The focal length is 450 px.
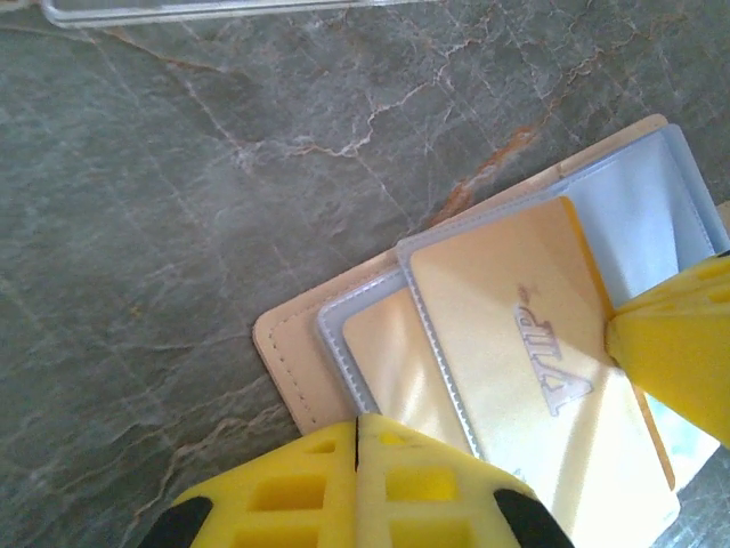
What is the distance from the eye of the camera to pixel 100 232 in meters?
0.09

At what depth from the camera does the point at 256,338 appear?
9.3 centimetres

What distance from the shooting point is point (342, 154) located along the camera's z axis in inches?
4.26

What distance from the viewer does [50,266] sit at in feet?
0.26

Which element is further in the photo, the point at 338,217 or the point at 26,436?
the point at 338,217

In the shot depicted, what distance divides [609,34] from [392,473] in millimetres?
170

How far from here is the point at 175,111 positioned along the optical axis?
93mm

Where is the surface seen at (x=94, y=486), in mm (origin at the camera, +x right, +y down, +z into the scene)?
(-47, 38, 79)

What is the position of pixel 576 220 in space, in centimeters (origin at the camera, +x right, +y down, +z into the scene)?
(6.2, -1.6, 12.8)

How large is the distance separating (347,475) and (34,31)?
0.10 metres

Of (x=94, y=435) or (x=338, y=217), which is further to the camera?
(x=338, y=217)

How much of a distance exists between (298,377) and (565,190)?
92mm

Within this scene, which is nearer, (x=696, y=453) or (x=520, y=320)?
(x=520, y=320)

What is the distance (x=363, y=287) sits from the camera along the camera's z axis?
0.337ft

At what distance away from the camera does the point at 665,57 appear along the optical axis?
172mm

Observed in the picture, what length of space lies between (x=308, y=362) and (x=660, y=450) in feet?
0.36

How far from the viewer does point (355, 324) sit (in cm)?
10.0

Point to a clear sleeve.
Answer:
[424,299]
